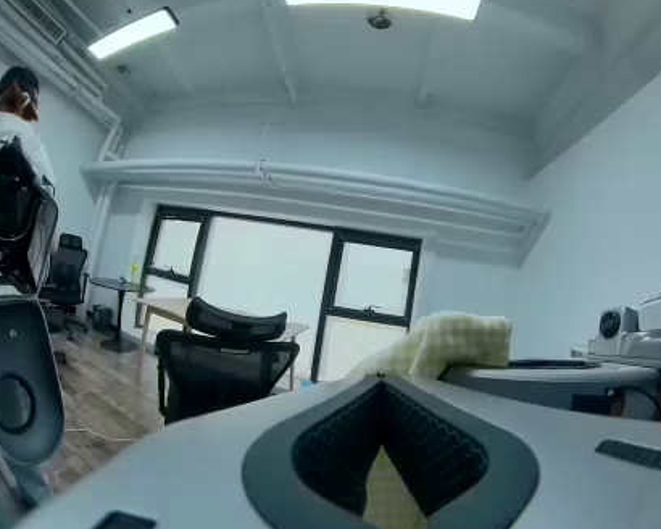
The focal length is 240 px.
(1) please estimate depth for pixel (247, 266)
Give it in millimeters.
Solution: 3069 mm
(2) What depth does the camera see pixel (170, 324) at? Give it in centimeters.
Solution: 318.6 cm
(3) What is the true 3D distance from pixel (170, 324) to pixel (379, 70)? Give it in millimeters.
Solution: 4144 mm
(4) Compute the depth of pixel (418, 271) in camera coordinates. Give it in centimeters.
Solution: 246.2 cm
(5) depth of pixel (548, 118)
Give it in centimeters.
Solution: 173.3 cm
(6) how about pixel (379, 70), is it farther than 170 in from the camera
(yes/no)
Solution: no
